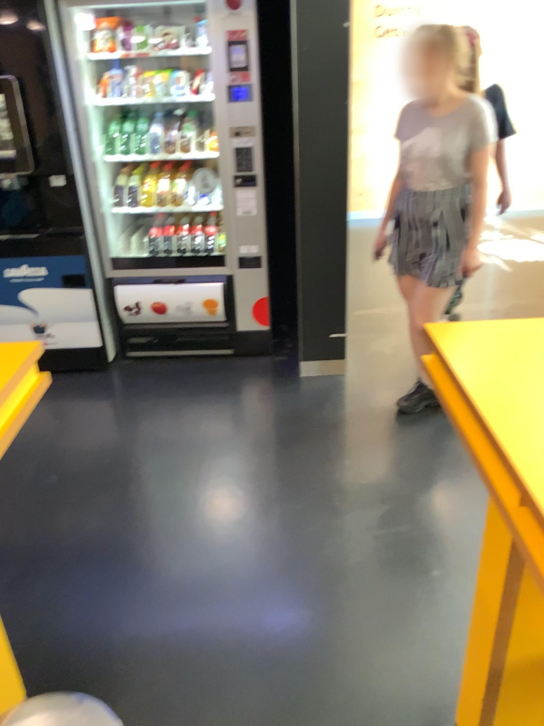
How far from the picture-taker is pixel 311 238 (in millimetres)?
2871

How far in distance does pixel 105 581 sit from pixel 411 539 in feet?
3.45

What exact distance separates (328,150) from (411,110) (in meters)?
0.43

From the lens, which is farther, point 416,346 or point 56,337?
point 56,337

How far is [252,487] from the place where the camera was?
2.39 metres

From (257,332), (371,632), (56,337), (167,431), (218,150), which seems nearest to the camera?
(371,632)

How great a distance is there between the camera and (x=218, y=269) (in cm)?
327

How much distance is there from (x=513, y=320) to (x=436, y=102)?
1.15 m

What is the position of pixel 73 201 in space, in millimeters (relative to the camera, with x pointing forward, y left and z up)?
(3051, 1008, 785)

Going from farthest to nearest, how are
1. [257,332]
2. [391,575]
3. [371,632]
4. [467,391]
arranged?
[257,332]
[391,575]
[371,632]
[467,391]

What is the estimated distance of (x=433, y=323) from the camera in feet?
6.63

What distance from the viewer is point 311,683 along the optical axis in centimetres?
162

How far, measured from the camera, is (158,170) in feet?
10.9

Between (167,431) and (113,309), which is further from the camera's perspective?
(113,309)

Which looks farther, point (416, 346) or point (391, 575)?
point (416, 346)

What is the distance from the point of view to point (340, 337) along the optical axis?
10.7ft

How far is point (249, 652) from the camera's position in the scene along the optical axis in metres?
1.71

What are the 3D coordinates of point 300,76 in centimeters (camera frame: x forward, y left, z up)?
(257, -13, 120)

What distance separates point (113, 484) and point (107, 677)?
0.89 metres

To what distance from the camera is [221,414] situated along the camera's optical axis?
9.53 feet

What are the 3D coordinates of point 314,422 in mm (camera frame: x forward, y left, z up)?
(2793, -204, -316)

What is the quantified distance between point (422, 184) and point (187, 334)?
1.64 metres

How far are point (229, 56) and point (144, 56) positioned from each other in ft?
1.55
